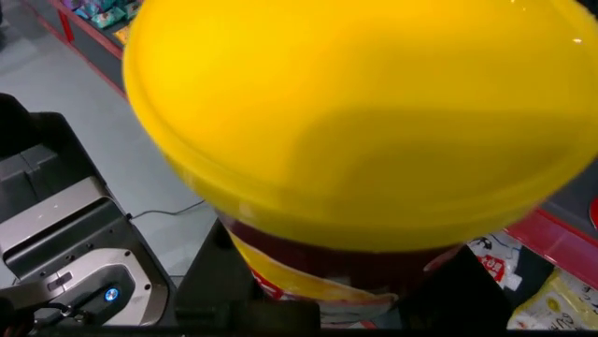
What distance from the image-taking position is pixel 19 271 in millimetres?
404

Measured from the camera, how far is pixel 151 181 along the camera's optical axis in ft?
4.648

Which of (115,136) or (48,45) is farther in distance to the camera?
(48,45)

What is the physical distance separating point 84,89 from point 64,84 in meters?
0.146

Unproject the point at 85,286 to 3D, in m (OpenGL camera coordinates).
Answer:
(-0.284, -0.156, -0.410)

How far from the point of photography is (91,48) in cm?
178.1

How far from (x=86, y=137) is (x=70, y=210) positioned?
1394 millimetres

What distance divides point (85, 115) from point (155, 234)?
868 millimetres

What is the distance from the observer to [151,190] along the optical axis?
1.394 metres

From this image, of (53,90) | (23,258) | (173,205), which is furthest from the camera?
(53,90)

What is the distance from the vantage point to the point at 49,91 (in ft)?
5.802

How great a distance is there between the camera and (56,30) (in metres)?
1.960

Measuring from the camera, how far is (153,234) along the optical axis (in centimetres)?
128.8

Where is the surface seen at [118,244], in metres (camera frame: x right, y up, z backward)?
(-0.255, -0.106, -0.434)

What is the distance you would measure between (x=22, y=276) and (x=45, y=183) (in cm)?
13.4

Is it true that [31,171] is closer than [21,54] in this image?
Yes

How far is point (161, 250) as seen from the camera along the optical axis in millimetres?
1252

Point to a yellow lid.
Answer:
(355, 111)
